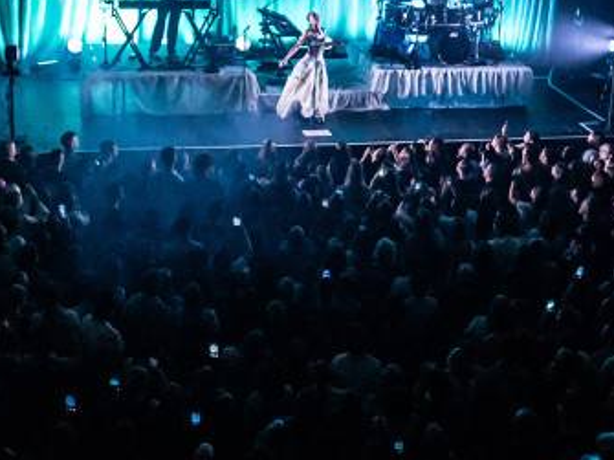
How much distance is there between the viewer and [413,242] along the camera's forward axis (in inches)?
356

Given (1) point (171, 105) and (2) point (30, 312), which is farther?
(1) point (171, 105)

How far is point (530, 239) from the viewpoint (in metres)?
9.39

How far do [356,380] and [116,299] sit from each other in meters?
1.79

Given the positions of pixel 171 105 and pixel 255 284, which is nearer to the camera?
pixel 255 284

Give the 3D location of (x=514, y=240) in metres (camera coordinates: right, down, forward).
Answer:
(1.63, 0.09, 9.38)

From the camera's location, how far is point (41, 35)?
64.9ft

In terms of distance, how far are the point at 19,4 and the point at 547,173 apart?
35.5ft

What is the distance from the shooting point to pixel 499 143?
12220mm

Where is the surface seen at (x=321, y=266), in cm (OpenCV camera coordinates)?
(11, 27, 898)

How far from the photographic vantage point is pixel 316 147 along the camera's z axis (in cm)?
1255

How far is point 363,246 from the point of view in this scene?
30.2 ft

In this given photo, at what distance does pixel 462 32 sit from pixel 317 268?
32.5 feet

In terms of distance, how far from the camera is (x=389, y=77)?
676 inches

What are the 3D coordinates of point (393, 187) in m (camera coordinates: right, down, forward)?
(0.81, -0.39, 11.20)

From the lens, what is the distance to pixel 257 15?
20.6 m

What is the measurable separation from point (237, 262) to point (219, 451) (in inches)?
123

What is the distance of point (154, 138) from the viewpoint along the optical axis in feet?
51.8

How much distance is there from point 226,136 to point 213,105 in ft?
3.74

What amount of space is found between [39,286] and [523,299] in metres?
3.18
